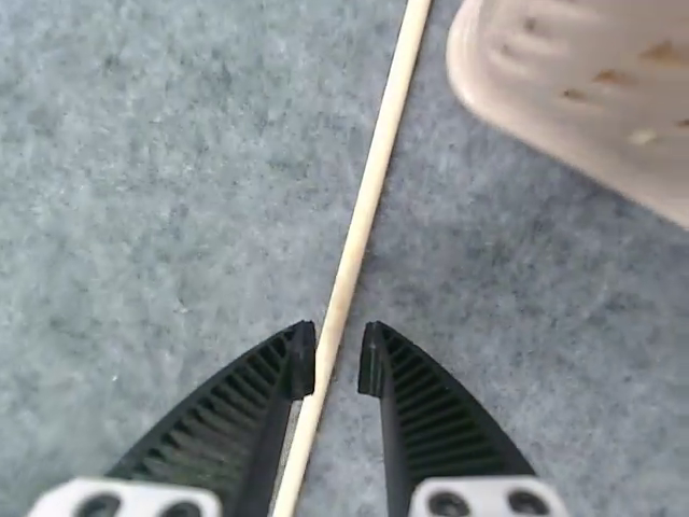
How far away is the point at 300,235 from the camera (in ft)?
0.567

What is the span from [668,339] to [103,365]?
0.643 ft

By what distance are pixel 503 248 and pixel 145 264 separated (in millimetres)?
127

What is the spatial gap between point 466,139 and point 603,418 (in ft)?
0.335

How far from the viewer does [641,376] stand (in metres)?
0.159

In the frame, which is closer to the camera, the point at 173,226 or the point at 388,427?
the point at 388,427

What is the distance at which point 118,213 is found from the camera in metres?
0.180

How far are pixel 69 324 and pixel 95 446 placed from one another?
48 millimetres

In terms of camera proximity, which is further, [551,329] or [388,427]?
[551,329]

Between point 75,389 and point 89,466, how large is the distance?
32mm

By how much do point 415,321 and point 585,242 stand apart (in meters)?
0.060

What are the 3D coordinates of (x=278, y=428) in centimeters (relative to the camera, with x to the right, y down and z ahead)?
(-1.3, 3.8, 10.7)

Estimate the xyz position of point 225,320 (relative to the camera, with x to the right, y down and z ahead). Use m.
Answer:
(-0.041, 0.024, 0.177)

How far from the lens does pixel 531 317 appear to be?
161 mm

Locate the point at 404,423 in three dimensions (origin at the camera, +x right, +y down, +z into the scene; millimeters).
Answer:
(13, 33, 95)

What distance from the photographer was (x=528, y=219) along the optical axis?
0.518 feet

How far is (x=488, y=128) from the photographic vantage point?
15.5 cm

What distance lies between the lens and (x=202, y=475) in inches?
3.19

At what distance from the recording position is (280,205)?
173mm

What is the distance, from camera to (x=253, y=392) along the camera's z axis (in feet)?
0.336
